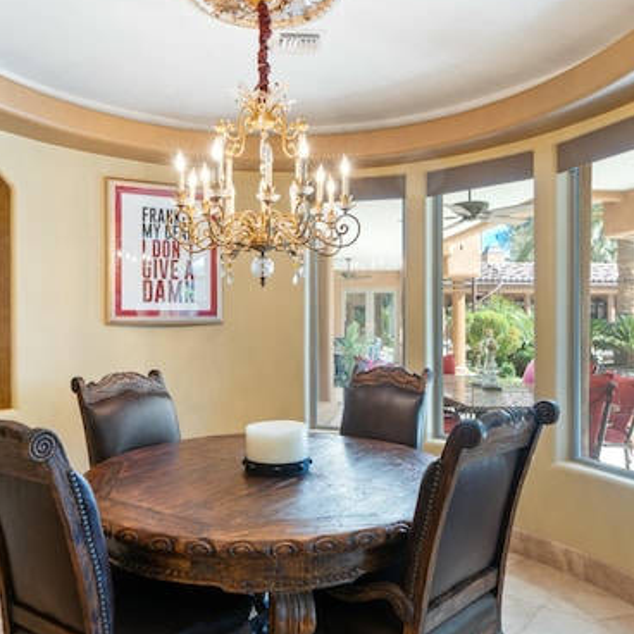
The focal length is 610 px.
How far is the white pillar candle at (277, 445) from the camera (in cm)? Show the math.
Edge pixels: (244, 442), (309, 442)
True span ≈ 23.7 cm
Apparent span = 309 - 244 = 65 px
Depth = focal length · true span / apparent span = 610 · 23.7 / 65 = 222.4 cm
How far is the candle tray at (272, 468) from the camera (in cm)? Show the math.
Edge pixels: (243, 469), (309, 468)
True span ≈ 24.3 cm
Apparent span = √((309 - 243)² + (469 - 468)²) = 66 px
Depth = focal length · true span / apparent span = 610 · 24.3 / 66 = 224.6 cm
